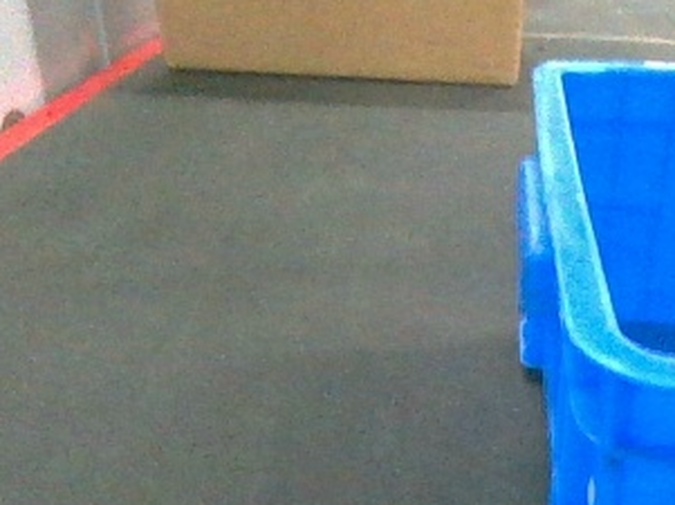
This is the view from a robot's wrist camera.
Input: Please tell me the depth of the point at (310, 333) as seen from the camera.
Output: ~23.4 in
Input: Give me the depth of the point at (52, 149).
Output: ~37.8 in
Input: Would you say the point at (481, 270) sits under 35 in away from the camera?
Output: Yes
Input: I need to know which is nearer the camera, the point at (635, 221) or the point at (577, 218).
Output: The point at (577, 218)
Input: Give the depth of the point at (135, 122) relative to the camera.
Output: ~41.2 in
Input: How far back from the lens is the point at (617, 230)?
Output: ~20.7 in
